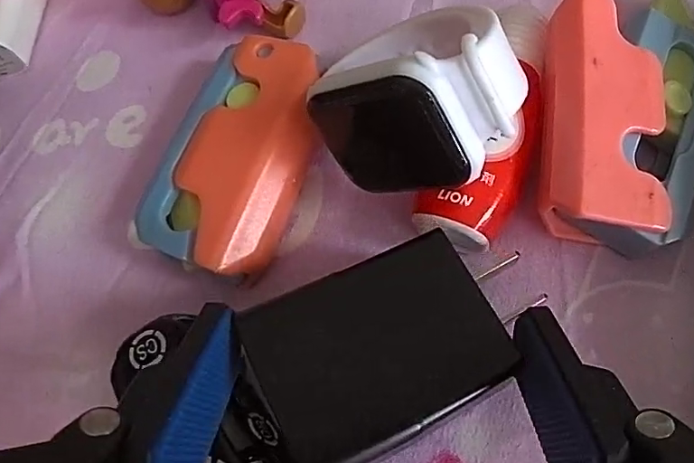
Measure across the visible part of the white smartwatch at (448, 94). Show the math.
Physical span ≈ 4.9 cm
Opposite edges: (331, 154), (518, 60)
Apparent span = √((518 − 331)² + (154 − 60)²) = 209 px
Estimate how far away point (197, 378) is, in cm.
8.7
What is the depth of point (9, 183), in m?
0.169
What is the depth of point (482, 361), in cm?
10.1
